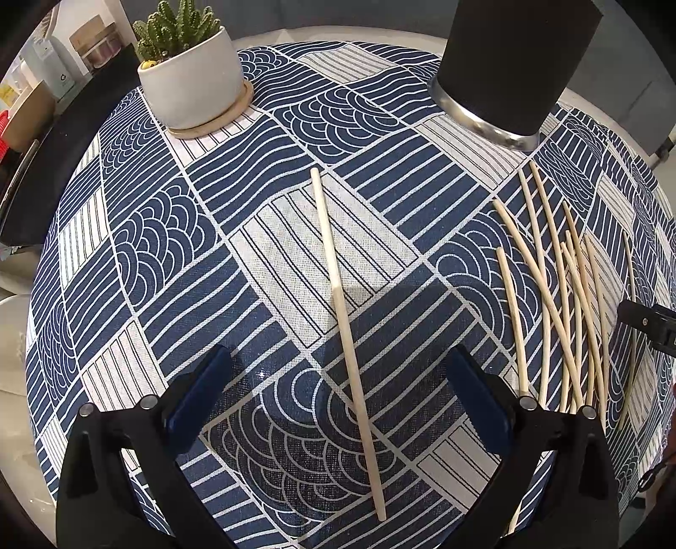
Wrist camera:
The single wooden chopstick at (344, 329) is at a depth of 116 mm.
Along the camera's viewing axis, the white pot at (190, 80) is 113 mm out.
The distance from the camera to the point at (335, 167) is 147 mm.
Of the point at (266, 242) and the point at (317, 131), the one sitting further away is the point at (317, 131).
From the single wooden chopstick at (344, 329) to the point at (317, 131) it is 131 mm.
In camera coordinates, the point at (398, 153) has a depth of 151 mm.
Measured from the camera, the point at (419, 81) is 185 mm away.
